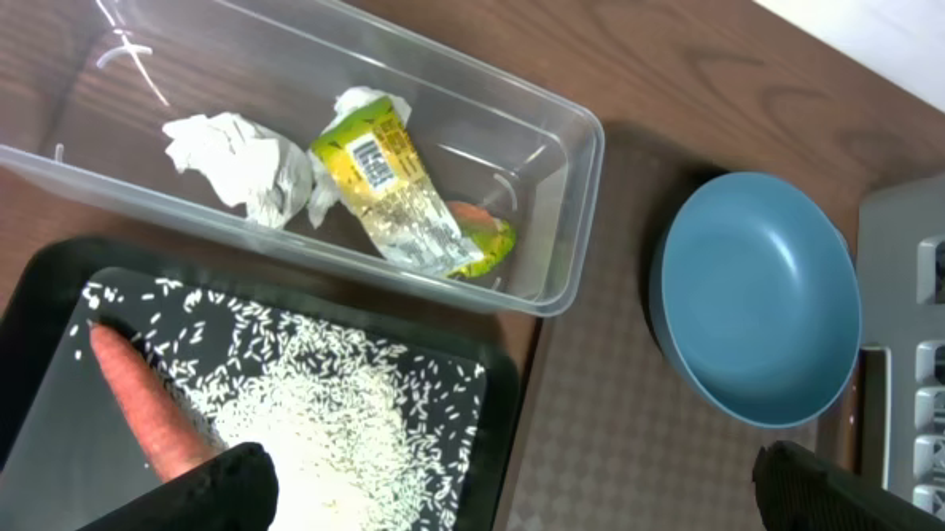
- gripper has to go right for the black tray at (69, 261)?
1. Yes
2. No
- 2. No
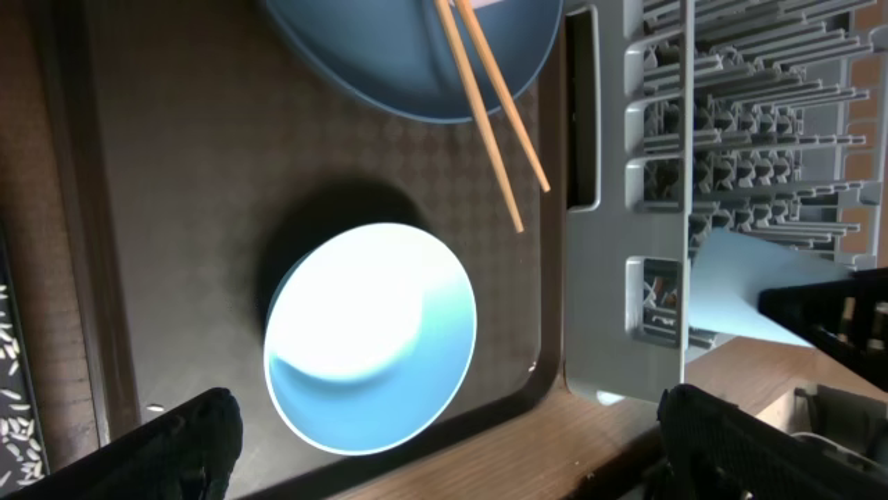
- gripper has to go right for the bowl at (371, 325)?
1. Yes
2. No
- 2. No
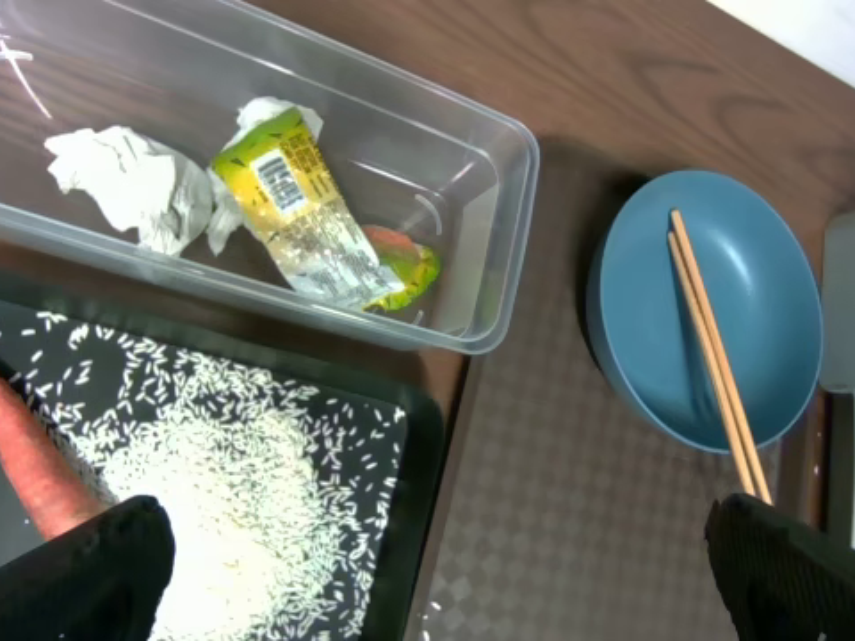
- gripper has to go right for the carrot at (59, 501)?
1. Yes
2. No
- 2. No
